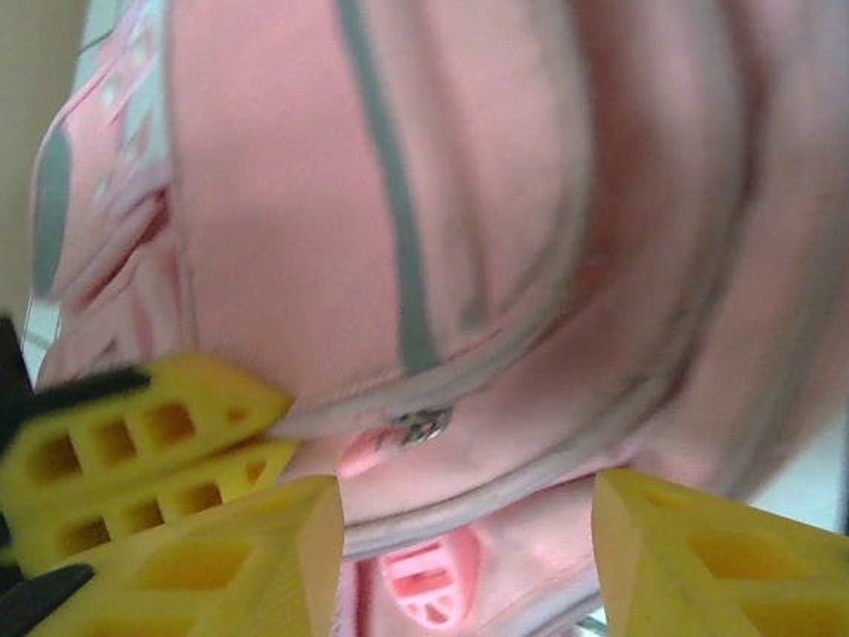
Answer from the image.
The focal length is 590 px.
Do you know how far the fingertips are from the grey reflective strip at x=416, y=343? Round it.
2 inches
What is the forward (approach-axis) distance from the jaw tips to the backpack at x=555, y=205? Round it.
2 inches
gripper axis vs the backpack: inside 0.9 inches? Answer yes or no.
no
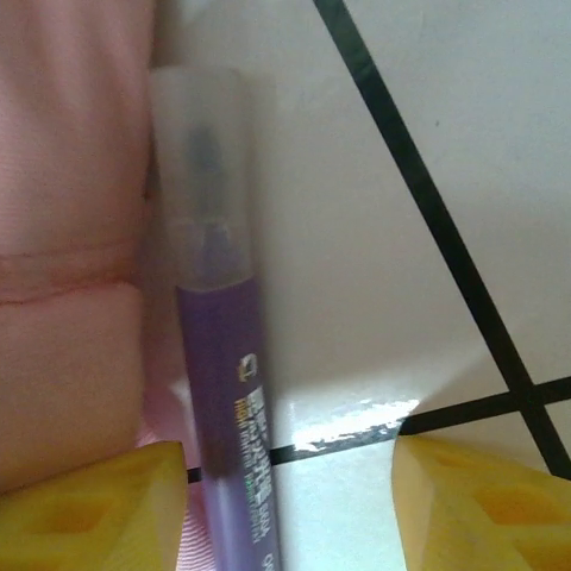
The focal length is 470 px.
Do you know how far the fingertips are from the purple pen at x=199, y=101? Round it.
3 inches
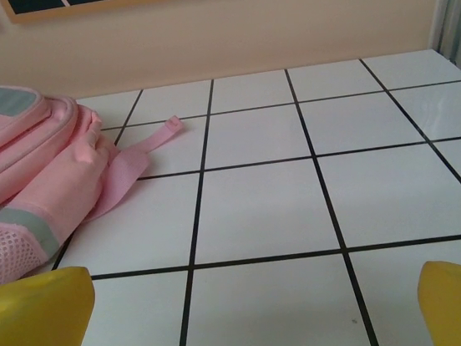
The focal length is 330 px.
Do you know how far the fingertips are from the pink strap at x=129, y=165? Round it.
8 inches
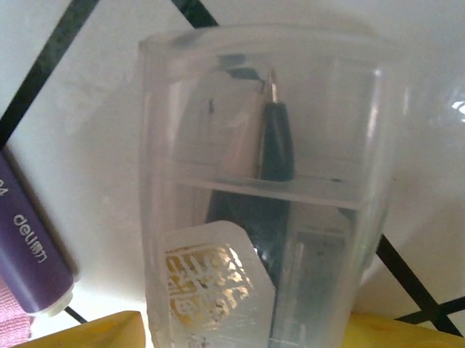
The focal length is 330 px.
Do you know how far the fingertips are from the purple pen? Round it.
3 inches
